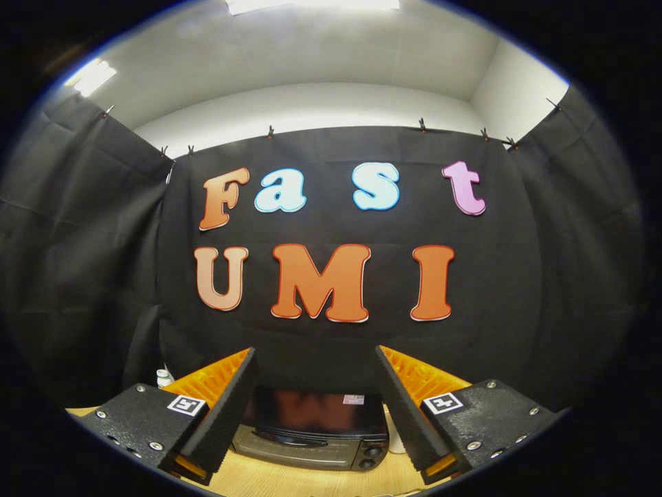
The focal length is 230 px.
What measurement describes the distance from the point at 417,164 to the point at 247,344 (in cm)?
104.1

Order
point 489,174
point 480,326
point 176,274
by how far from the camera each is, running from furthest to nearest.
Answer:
1. point 176,274
2. point 489,174
3. point 480,326

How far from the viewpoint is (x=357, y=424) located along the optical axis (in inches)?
12.36

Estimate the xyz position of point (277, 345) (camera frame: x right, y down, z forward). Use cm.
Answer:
(-18.6, 39.4, 71.7)

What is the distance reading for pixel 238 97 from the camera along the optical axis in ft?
4.775

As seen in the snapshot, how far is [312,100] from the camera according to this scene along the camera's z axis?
4.369 ft

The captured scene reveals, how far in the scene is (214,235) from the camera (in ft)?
2.879

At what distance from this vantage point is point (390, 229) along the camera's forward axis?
758 mm

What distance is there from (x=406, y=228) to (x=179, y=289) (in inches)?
39.24

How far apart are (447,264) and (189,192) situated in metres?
1.221

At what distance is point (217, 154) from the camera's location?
3.281 ft

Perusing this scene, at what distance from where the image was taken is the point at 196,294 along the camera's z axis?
83.3cm

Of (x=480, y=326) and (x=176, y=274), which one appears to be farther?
(x=176, y=274)

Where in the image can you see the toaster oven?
[312,435]

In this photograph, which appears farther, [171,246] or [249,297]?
[171,246]

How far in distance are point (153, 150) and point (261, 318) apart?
1.242 m

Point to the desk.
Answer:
[308,480]

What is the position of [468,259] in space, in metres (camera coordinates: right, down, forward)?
(0.485, 0.037, 0.689)

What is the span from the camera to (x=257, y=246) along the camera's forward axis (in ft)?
2.703
